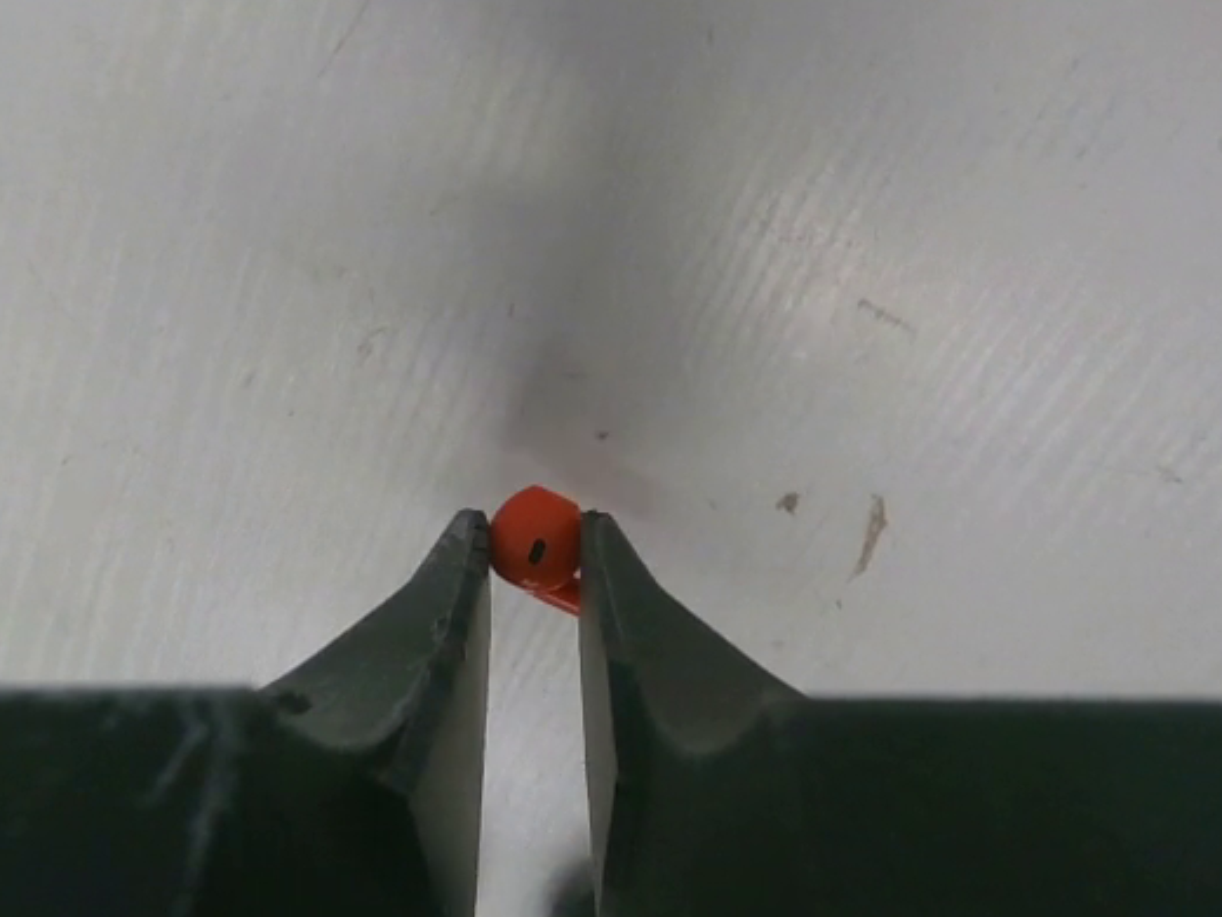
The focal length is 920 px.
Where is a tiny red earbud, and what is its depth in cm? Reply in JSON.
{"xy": [534, 534], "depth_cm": 14.3}
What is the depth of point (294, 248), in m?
0.152
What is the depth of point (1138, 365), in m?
0.150
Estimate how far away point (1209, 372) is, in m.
0.150
